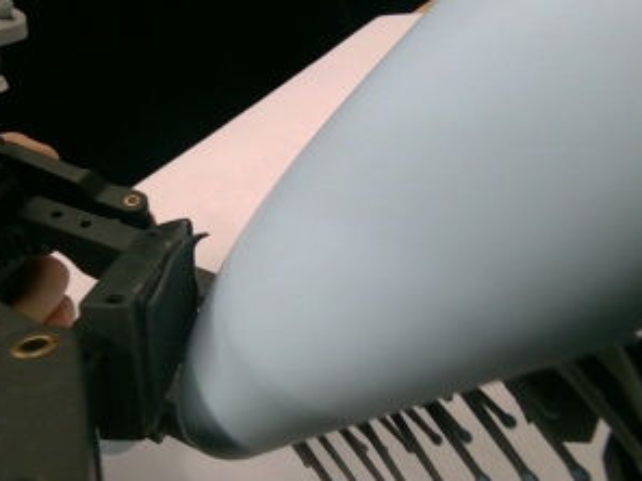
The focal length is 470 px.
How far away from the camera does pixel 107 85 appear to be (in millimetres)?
975

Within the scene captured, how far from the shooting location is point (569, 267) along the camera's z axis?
0.05m

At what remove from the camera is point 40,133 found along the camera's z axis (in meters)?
0.92

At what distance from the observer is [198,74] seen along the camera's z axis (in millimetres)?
1106

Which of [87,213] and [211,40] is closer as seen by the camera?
[87,213]

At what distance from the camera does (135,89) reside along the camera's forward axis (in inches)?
39.96

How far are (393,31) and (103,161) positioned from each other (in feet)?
2.48

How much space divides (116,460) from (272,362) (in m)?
0.19

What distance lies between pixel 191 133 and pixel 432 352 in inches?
45.29

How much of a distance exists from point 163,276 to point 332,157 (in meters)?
0.04

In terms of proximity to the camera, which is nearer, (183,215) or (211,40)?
(183,215)

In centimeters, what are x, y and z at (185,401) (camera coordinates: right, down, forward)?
(-3.1, 3.6, 10.4)

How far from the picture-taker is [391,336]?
0.215 ft

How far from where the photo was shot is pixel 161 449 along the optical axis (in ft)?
0.72

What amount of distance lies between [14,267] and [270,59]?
3.901 feet

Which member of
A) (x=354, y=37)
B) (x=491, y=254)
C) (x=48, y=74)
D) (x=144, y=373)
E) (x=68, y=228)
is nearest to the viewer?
(x=491, y=254)

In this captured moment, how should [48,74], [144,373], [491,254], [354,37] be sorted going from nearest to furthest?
1. [491,254]
2. [144,373]
3. [354,37]
4. [48,74]

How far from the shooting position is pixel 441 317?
0.06m

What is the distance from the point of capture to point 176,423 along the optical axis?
0.369 feet

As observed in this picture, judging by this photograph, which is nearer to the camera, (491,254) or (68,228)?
(491,254)

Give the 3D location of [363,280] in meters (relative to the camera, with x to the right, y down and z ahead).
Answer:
(0.006, 0.005, 0.065)

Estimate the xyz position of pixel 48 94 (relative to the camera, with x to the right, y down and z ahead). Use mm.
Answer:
(-547, -294, 910)
